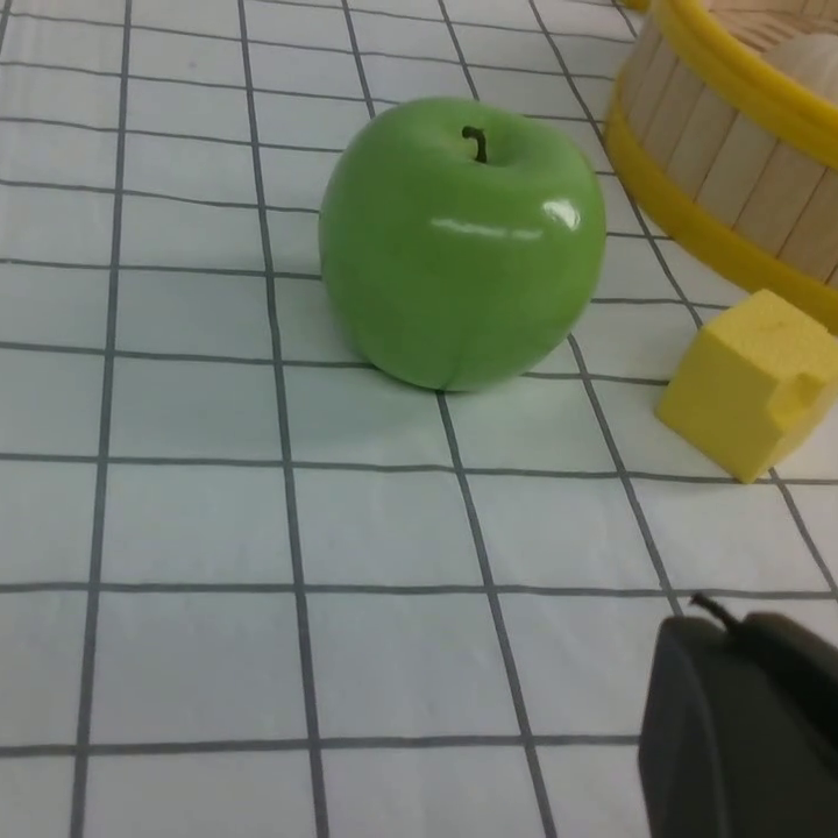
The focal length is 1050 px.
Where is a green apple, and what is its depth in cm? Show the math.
Location: (462, 211)
Edges: (412, 383), (503, 111)
Size in pixels = √((503 − 412)² + (383 − 111)²) = 287 px
Real size ≈ 7.7 cm
Distance from the camera = focal length × real size ÷ size in pixels = 1050 × 7.7 ÷ 287 = 28.2 cm
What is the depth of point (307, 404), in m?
0.293
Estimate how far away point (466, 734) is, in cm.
23.0
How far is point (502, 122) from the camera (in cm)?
28.2
